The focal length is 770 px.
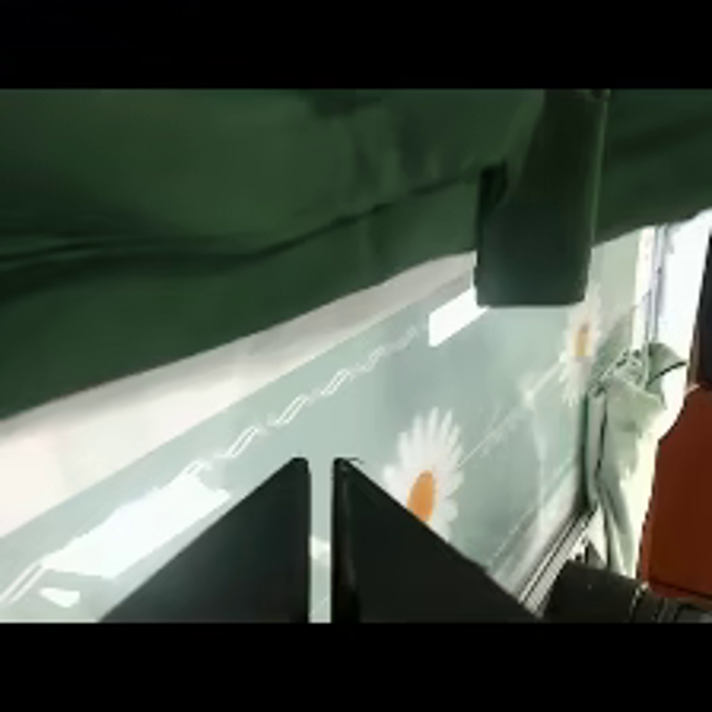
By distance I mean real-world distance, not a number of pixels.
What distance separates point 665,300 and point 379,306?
26.46 inches

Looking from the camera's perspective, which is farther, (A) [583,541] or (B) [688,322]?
(B) [688,322]

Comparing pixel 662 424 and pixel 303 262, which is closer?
pixel 303 262

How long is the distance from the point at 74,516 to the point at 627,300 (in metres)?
0.68

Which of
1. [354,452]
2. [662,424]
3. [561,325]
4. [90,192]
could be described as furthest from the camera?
[662,424]

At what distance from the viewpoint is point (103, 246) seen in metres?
0.25

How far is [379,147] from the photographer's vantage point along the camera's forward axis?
1.076 ft

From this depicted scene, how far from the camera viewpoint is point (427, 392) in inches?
18.26

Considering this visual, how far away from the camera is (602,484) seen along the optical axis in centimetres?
78.5

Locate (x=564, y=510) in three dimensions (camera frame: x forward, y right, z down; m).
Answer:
(0.737, 0.224, 0.137)

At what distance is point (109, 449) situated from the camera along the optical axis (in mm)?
268

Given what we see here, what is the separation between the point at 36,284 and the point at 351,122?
0.15 metres

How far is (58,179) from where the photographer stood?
229 millimetres

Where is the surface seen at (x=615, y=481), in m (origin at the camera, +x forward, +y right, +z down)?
(0.776, 0.288, 0.116)

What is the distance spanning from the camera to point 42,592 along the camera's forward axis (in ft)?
0.83

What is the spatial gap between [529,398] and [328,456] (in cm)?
27.7

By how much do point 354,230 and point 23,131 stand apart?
16.5 cm

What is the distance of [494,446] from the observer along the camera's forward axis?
567mm

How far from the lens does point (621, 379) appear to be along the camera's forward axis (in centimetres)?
77.7

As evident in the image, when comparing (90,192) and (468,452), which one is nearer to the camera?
(90,192)

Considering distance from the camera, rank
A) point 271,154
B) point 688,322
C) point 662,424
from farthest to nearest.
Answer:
1. point 688,322
2. point 662,424
3. point 271,154

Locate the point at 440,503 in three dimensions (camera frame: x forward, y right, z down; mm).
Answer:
(506, 72, 90)

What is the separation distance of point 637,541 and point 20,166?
78.4 cm
